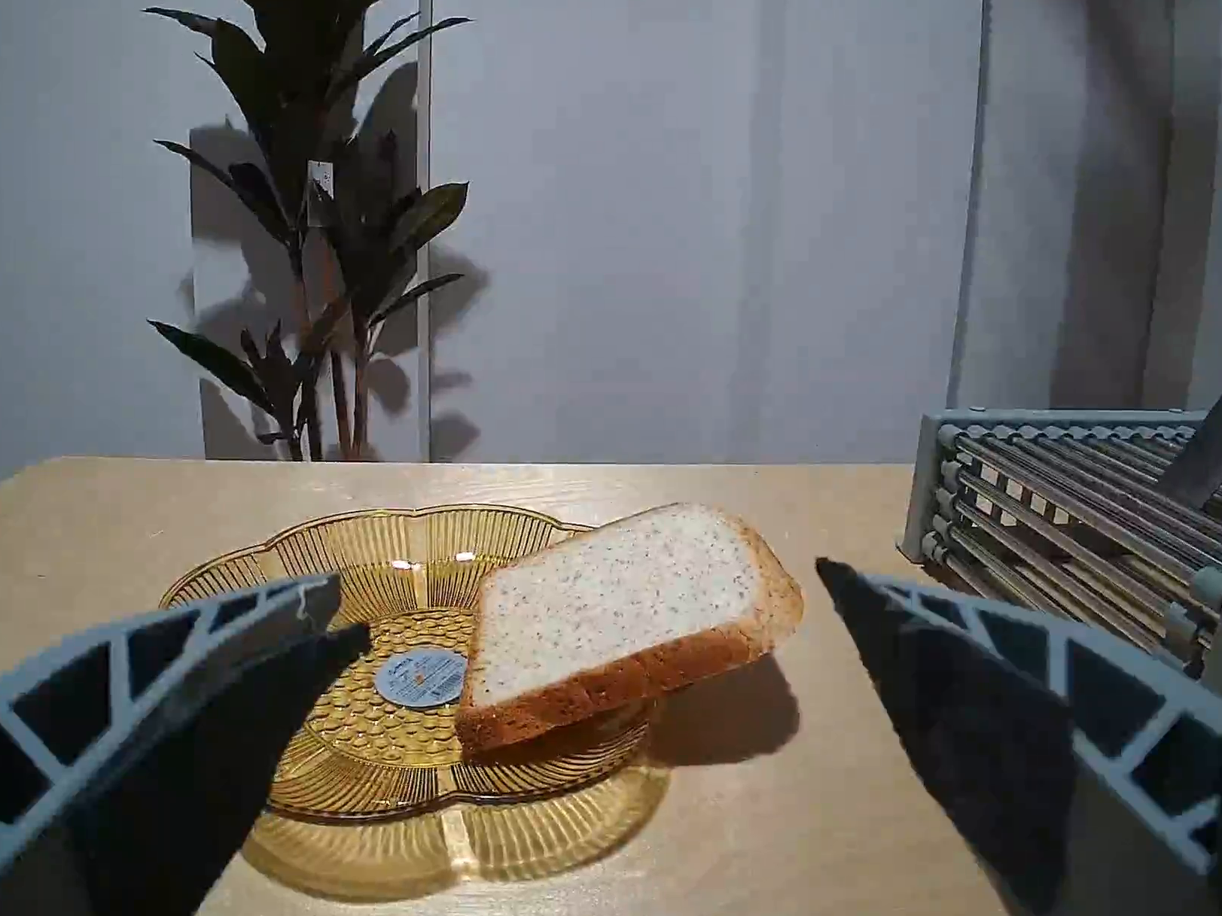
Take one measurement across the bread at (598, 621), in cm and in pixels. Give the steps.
Actual size ≈ 12.9 cm
Opposite edges: (467, 668), (776, 558)
Size in the image = √((776 - 467)² + (668 - 558)²) = 328 px
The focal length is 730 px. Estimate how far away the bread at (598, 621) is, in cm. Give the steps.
Depth = focal length · actual size / size in the image = 730 · 12.9 / 328 = 28.7 cm
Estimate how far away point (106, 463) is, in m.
0.525
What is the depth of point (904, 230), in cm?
167.7
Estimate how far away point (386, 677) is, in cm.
29.3
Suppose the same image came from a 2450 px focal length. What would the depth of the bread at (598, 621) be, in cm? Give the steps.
Depth = focal length · actual size / size in the image = 2450 · 12.9 / 328 = 96.4 cm
